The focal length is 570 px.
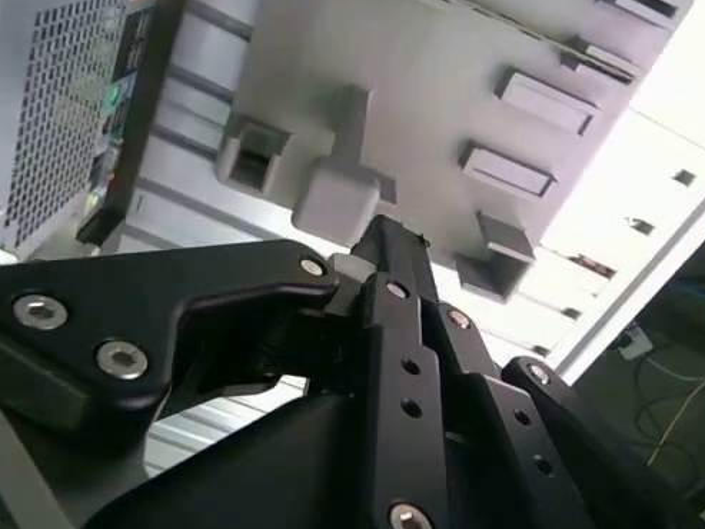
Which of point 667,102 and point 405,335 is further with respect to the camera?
point 667,102

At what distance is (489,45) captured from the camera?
31.8 centimetres

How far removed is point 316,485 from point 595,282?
377 mm

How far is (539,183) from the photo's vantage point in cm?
35.1

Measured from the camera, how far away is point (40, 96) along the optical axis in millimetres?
222

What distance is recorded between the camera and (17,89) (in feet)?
0.658

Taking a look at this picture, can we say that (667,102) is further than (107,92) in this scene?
Yes

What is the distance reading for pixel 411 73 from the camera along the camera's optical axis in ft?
1.078

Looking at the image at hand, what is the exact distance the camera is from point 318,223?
0.743 feet

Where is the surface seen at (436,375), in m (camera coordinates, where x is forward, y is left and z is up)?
(0.098, -0.015, -0.019)

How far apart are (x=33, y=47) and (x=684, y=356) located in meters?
1.596

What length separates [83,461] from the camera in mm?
70

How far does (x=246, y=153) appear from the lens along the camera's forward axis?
1.125 ft

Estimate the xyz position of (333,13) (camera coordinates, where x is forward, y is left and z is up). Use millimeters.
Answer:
(315, 10, 138)

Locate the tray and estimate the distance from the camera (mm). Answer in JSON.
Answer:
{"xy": [469, 67], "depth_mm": 325}

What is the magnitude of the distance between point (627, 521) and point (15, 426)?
96 millimetres

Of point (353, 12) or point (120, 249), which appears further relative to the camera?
point (120, 249)

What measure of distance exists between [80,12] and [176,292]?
18.9 cm
